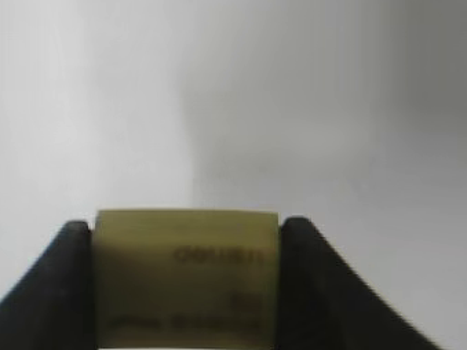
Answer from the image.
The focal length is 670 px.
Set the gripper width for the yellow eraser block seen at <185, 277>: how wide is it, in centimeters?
approximately 2.9 centimeters
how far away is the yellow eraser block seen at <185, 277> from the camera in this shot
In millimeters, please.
approximately 106 millimeters
